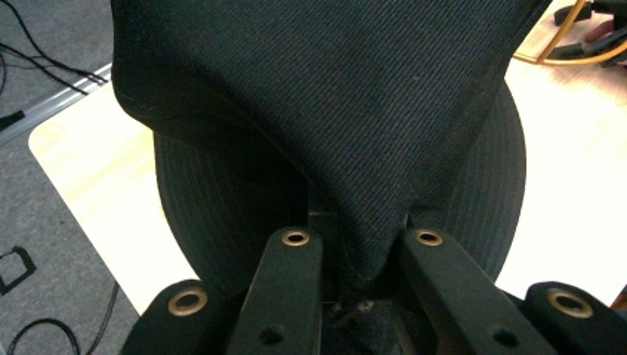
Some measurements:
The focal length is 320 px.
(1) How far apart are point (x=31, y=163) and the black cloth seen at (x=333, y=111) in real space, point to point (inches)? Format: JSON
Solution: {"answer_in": 54.5}
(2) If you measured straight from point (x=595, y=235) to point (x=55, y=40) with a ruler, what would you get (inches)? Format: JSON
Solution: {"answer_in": 67.8}
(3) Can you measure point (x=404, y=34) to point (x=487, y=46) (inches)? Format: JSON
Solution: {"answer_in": 0.8}
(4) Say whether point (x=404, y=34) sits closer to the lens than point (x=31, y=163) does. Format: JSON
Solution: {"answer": true}
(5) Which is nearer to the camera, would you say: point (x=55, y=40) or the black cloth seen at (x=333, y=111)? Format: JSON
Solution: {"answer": "black cloth seen at (x=333, y=111)"}
